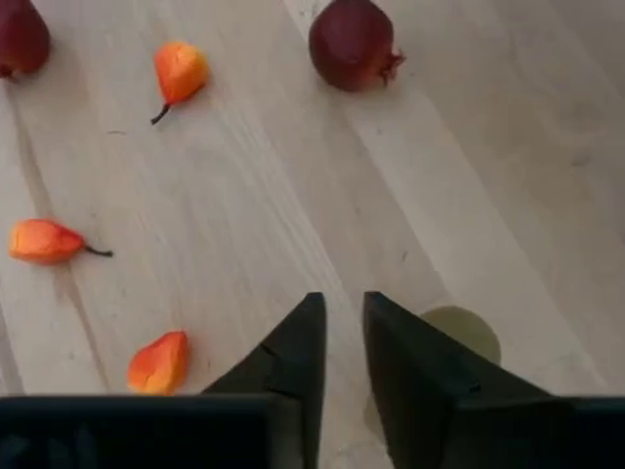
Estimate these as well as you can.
Relative to the camera, the surface at [17, 387] sits at a depth of 232 mm.
The actual distance between the surface at [358, 288] and the surface at [445, 313] is close to 48 mm.
Between the surface at [17, 387] and the surface at [423, 170], the distance is 261 mm.
In the depth comparison of the surface at [445, 313] and the surface at [423, 170], the closer one is the surface at [445, 313].
The z-distance from the camera to the surface at [358, 288] is 230 mm.
